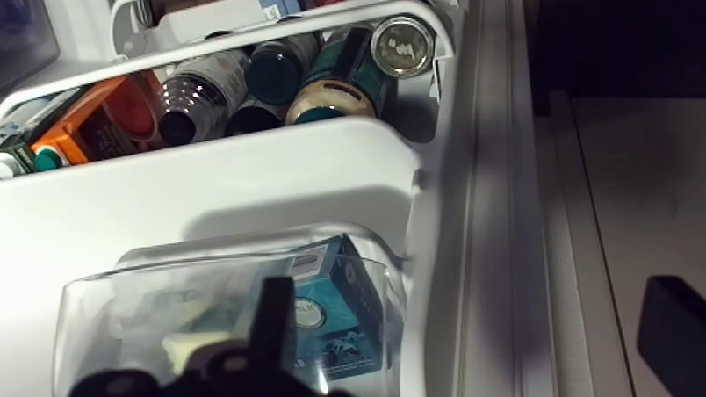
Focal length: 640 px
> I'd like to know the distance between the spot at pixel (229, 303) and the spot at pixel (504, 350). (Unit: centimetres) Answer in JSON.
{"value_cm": 17.9}
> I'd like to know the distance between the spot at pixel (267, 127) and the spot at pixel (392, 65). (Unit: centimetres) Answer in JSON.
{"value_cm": 15.8}
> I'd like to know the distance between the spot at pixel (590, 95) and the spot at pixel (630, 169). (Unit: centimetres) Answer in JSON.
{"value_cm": 28.3}
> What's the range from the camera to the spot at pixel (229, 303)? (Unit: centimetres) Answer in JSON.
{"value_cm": 37.2}
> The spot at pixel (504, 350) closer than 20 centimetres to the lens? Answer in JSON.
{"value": false}
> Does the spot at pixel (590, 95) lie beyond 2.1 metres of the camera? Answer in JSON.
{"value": false}
